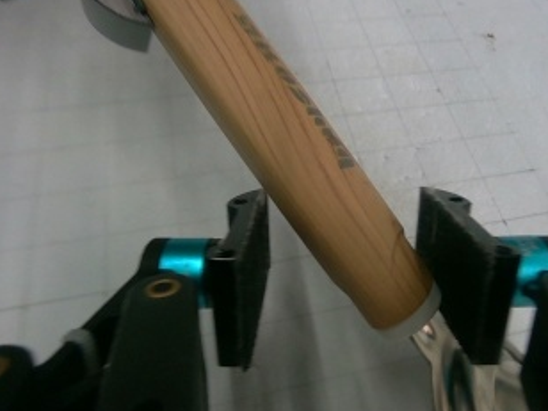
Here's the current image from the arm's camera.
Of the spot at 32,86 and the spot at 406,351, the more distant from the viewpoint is the spot at 32,86.
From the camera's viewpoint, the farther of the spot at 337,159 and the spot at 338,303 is the spot at 338,303.
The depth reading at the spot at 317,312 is 125 mm.
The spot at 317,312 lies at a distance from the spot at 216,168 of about 65 mm.
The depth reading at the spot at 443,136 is 159 mm.
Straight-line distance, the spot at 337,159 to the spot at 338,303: 65 mm.
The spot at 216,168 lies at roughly 149 mm from the camera.
